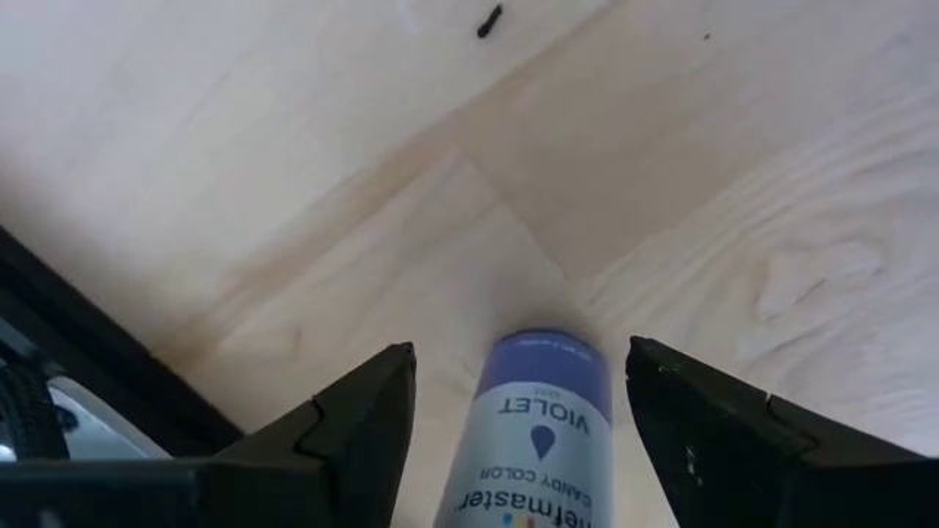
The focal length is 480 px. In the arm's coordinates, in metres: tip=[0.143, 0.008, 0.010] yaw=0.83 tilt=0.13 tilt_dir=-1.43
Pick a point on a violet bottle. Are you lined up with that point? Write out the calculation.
Violet bottle: pixel (536, 442)
Spot straight below the gripper: (517, 302)
Offset right in the image ≈ 0.004 m
Offset up in the image ≈ -0.009 m
Image right, in the arm's axes = (cos(yaw), sin(yaw)) = (cos(0.83), sin(0.83)) = (0.675, 0.738)
Image up, in the arm's axes = (-sin(yaw), cos(yaw)) = (-0.738, 0.675)
Move = offset right × image right + offset up × image up = 0.004 × (0.675, 0.738) + (-0.009) × (-0.738, 0.675) = (0.009, -0.003) m
Target = tip + move = (0.143, 0.008) + (0.009, -0.003) = (0.152, 0.005) m
Length of the move = √(0.009² + (-0.003)²) = 0.009 m
Lined up (within 0.02 m)? 0.009 < 0.02, so yes
